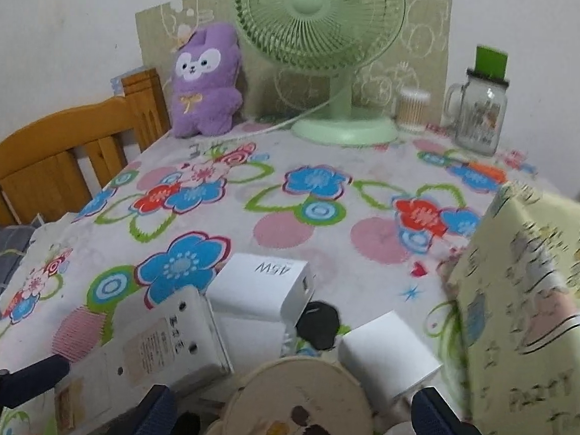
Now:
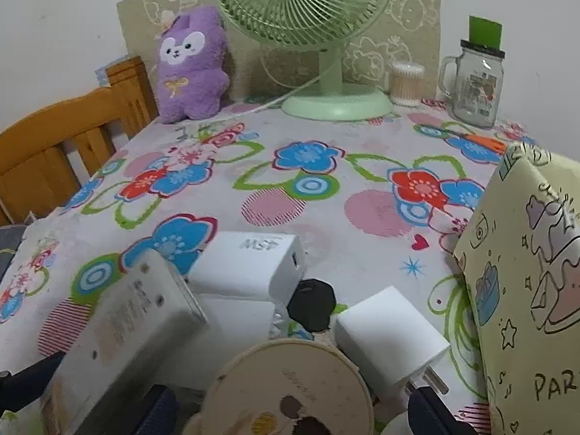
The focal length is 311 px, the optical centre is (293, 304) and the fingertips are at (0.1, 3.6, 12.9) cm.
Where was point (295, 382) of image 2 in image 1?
[304, 394]
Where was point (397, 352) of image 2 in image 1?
[395, 370]
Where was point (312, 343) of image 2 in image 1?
[320, 360]
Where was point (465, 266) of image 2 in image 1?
[458, 292]
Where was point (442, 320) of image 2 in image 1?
[436, 342]
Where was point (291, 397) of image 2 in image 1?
[300, 407]
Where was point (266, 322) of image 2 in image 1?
[277, 342]
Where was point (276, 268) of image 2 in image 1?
[287, 292]
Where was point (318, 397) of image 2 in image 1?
[324, 408]
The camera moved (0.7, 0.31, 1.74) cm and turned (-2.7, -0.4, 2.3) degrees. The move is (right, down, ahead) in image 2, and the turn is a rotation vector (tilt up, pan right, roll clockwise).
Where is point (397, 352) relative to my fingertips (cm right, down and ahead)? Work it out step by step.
Same point in image 1: (395, 370)
Lens distortion: small
With the camera's turn undone = (395, 370) rotated by (2.7, 0.4, -2.3) degrees = (399, 351)
Parallax in x = 399 − 397 = 2 px, too small to triangulate
Depth ≈ 13.4 cm
Right of the camera ≈ 4.7 cm
Down from the camera ≈ 2.1 cm
Offset = (right, down, depth) − fingertips = (4.7, 2.1, 13.4) − (0.1, 3.6, 12.9) = (4.6, -1.5, 0.5) cm
Between the fingers? maybe
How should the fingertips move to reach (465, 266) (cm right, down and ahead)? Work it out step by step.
Same point in image 1: (458, 292)
Lens distortion: too large to triangulate
Depth ≈ 16.9 cm
Right of the camera ≈ 10.6 cm
Down from the camera ≈ -2.4 cm
Offset = (right, down, depth) − fingertips = (10.6, -2.4, 16.9) − (0.1, 3.6, 12.9) = (10.5, -6.0, 4.0) cm
Between the fingers? no
